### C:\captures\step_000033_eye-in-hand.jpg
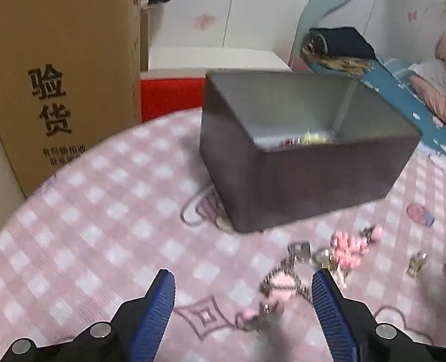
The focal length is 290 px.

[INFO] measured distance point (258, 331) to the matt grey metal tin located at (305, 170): 9.1 centimetres
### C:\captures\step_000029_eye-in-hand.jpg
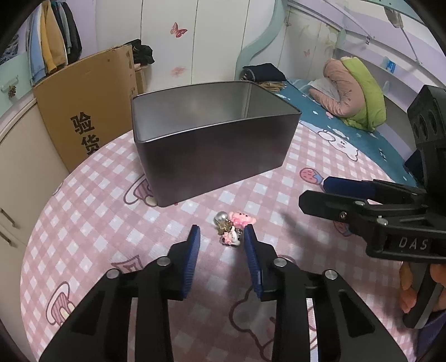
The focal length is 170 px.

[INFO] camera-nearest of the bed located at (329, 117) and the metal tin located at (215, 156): the metal tin
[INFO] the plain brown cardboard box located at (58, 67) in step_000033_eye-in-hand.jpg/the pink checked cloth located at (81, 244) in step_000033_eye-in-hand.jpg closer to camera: the pink checked cloth
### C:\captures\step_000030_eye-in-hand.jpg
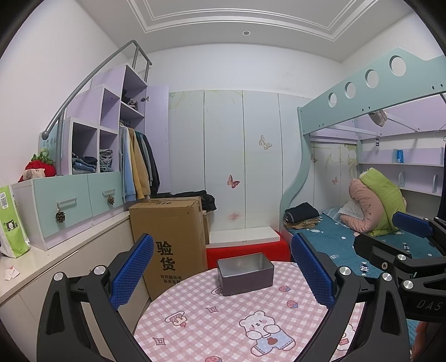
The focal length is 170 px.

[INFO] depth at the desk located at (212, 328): 27.7 centimetres
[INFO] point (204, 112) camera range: 164.8 centimetres
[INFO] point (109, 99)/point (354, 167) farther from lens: point (354, 167)
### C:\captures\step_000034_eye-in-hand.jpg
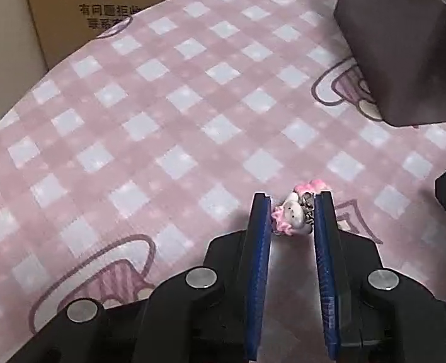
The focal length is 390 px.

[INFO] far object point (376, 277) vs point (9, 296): point (9, 296)
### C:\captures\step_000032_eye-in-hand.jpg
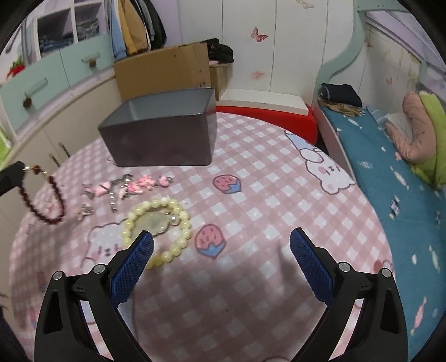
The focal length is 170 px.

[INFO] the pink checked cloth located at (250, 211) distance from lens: 16.2 centimetres
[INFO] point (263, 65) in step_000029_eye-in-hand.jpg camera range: 114.0 centimetres
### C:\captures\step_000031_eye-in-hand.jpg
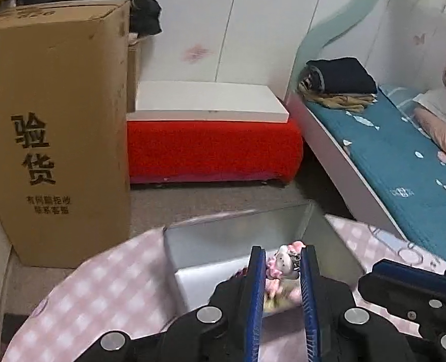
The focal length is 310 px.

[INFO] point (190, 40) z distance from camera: 134.6 centimetres
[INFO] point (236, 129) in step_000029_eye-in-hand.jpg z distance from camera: 11.8 centimetres
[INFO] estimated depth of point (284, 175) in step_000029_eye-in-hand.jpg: 17.9 centimetres
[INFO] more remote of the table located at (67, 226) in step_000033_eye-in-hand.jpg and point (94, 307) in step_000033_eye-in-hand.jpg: the table located at (67, 226) in step_000033_eye-in-hand.jpg
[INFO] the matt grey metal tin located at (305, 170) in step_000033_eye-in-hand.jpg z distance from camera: 15.5 centimetres
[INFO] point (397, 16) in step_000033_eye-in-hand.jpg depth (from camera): 131.7 centimetres
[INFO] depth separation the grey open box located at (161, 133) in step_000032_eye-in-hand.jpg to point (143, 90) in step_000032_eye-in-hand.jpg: 56.3 centimetres
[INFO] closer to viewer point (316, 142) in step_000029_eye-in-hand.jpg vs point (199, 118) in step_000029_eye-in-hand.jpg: point (199, 118) in step_000029_eye-in-hand.jpg
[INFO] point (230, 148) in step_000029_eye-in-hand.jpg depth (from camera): 12.9 centimetres
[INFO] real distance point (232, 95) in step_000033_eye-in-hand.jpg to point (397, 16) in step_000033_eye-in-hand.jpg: 179.0 centimetres
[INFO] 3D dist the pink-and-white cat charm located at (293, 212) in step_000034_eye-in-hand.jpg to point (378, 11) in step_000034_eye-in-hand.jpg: 10.3 centimetres
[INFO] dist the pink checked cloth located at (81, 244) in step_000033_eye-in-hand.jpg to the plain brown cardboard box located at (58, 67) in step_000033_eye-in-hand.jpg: 66.4 centimetres
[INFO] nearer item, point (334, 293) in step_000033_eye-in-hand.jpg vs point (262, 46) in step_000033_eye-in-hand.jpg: point (334, 293) in step_000033_eye-in-hand.jpg
